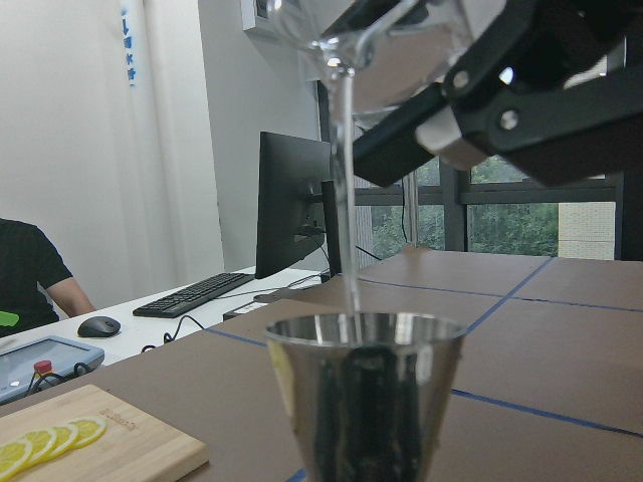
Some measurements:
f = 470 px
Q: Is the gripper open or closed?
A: The gripper appears to be partly closed, with its jaws in a gripping position.
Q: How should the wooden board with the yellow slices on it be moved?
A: It should be kept level and moved slowly so that the slices do not slide off.
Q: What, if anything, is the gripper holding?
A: The gripper appears to be holding a clear, transparent vessel from which liquid is pouring.
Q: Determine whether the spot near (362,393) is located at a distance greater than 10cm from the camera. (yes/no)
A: Yes.
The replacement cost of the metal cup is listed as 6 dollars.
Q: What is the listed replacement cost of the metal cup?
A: 6 dollars
